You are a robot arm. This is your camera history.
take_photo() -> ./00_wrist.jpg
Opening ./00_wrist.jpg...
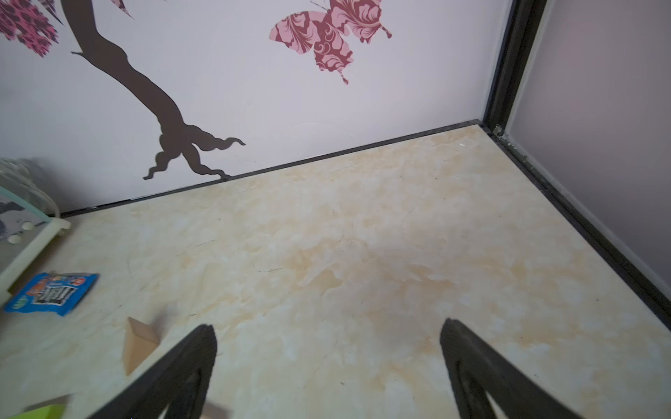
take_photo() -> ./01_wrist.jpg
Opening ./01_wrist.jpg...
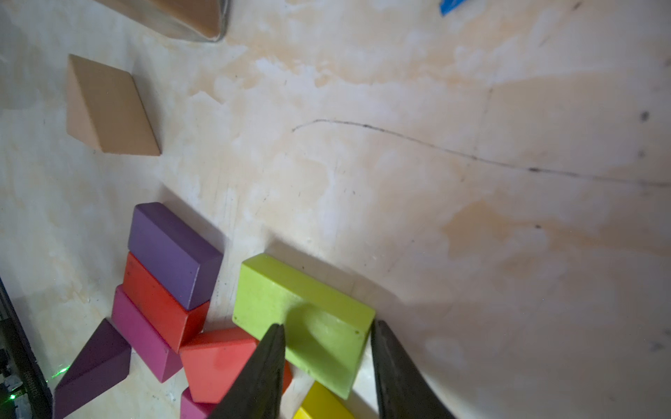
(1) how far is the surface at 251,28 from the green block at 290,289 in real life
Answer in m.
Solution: The distance is about 0.111m.
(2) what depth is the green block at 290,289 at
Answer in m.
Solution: I'd estimate 0.092m.
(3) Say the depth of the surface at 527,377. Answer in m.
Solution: I'd say 0.080m.
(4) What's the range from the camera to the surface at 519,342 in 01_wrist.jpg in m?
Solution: Its depth is about 0.080m.
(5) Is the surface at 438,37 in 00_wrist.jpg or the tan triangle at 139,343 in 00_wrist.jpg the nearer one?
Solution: That would be the tan triangle at 139,343 in 00_wrist.jpg.
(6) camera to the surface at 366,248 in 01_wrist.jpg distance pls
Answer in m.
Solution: 0.098m from the camera.
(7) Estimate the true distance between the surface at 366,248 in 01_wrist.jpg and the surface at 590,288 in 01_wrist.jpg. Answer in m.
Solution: Somewhere around 0.069m.
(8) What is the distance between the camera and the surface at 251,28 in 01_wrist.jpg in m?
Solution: 0.110m.
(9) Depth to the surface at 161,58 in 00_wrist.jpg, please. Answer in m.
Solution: Estimated at 0.389m.
